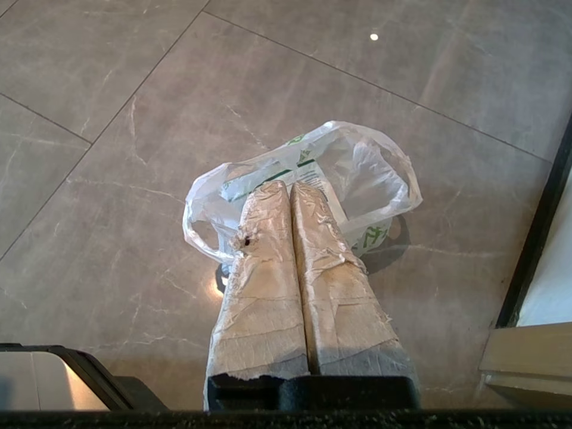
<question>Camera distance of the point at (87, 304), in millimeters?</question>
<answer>640 millimeters</answer>
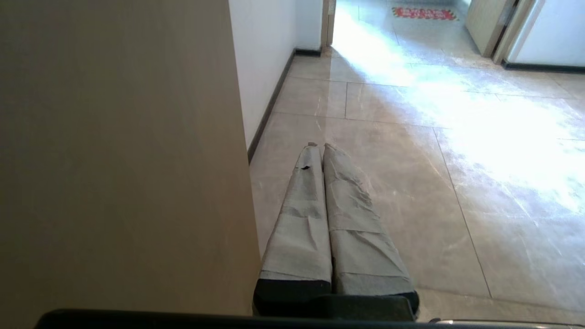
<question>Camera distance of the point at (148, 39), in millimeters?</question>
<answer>178 millimeters</answer>
